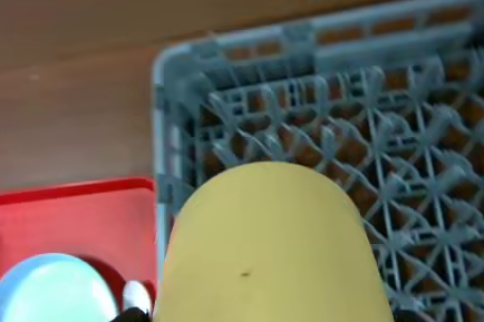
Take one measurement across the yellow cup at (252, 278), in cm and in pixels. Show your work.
True span ≈ 5.3 cm
Edges: (164, 278), (380, 278)
Span in pixels = 380 − 164 = 216 px
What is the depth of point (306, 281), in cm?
7.5
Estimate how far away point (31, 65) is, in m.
0.53
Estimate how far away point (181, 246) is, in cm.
9.3
